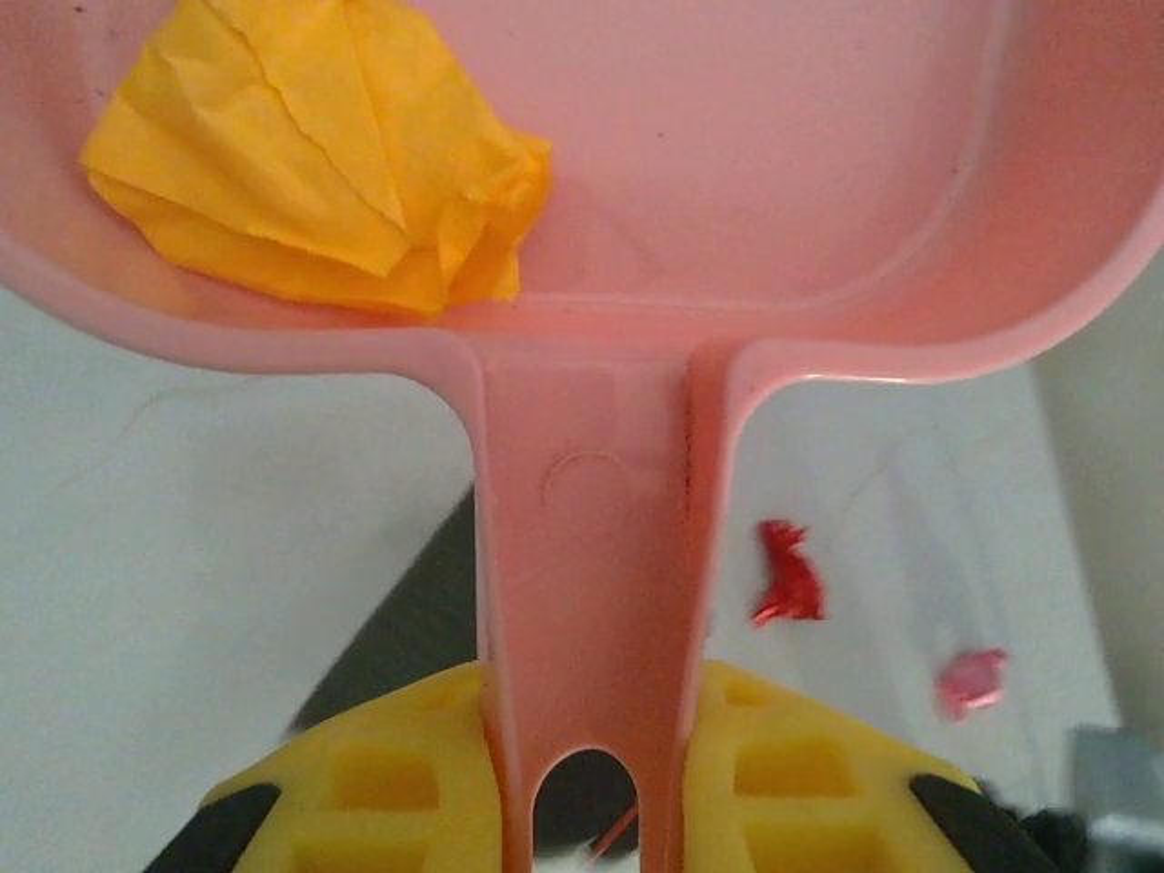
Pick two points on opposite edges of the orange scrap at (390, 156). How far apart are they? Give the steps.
Physical span: about 5.4 cm
Edge pixels: (99, 121), (552, 176)
Apparent span = sqrt((552 - 99)^2 + (176 - 121)^2) = 456 px
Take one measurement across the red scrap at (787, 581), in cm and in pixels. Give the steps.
Physical span: about 6.5 cm
Edge pixels: (787, 521), (787, 619)
Apparent span = 619 - 521 = 98 px
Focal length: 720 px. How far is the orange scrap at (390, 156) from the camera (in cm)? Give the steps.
Depth = focal length * physical span / apparent span = 720 * 5.4 / 456 = 8.5 cm
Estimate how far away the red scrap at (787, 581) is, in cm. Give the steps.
Depth = focal length * physical span / apparent span = 720 * 6.5 / 98 = 47.8 cm
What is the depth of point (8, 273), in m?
0.062
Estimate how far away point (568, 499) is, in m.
0.069
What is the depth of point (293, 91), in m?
0.083
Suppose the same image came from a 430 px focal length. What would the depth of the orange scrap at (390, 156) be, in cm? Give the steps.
Depth = focal length * physical span / apparent span = 430 * 5.4 / 456 = 5.1 cm
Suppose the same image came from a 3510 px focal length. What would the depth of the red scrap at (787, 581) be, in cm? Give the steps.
Depth = focal length * physical span / apparent span = 3510 * 6.5 / 98 = 232.8 cm
